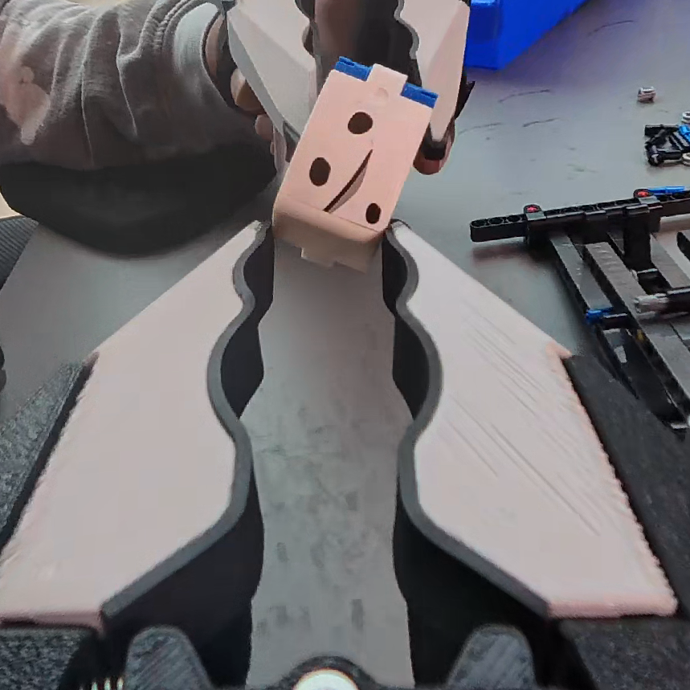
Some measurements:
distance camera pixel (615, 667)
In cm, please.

6.1

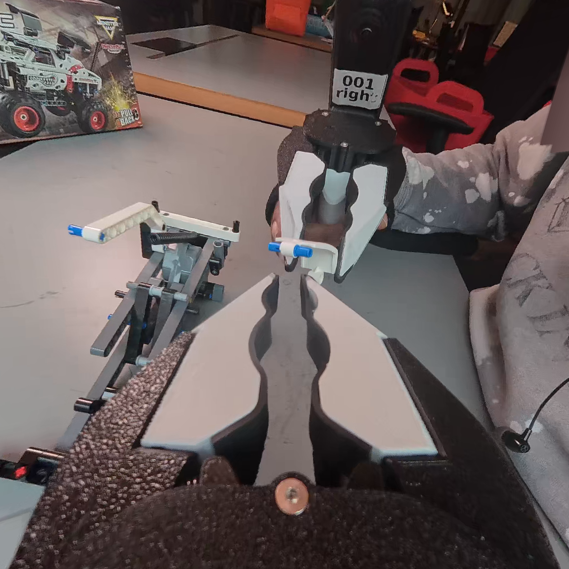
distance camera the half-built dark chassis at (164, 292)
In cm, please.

19.0

